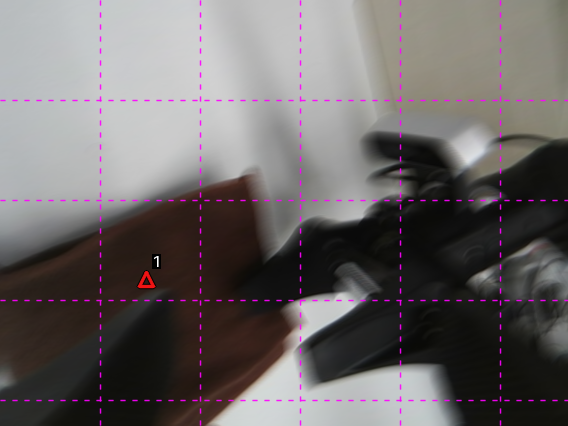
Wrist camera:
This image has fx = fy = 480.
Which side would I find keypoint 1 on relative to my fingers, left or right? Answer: left
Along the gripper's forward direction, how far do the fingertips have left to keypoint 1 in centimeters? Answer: 13.1
